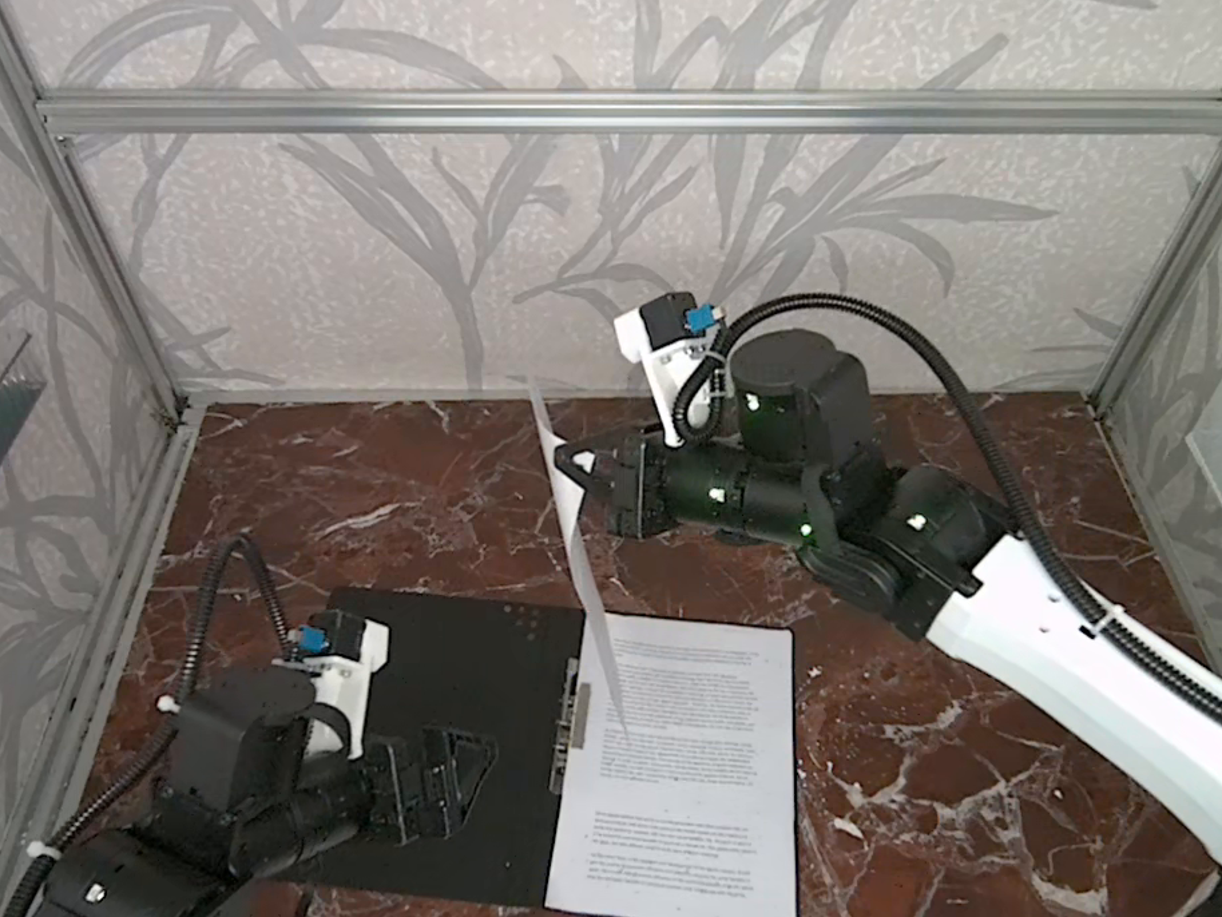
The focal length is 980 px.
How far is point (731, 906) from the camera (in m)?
0.845
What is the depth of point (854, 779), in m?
0.924
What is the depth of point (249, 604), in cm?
104.9
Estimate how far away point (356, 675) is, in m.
0.642
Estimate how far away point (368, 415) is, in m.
1.228
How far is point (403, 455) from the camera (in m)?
1.193
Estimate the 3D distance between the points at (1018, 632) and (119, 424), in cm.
105.3
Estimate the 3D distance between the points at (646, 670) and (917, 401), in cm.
52.8
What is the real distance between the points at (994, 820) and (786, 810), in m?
0.190
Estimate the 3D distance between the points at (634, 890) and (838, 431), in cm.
52.2
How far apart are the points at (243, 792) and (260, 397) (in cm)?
81.4
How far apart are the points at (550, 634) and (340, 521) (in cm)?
28.8
